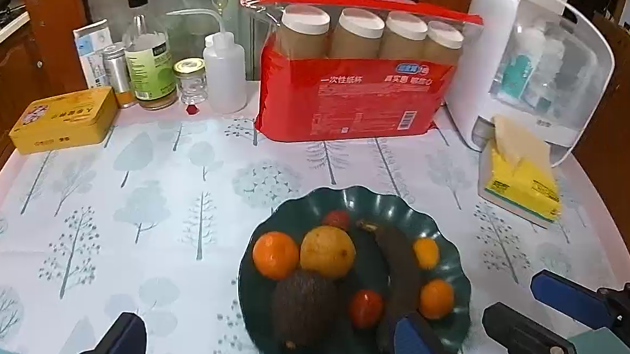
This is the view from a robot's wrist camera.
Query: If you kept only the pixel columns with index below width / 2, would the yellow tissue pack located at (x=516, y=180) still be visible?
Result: no
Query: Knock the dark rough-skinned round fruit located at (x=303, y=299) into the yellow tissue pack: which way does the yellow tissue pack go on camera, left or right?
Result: right
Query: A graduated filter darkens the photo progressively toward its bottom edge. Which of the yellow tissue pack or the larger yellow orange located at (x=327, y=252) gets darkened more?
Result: the larger yellow orange
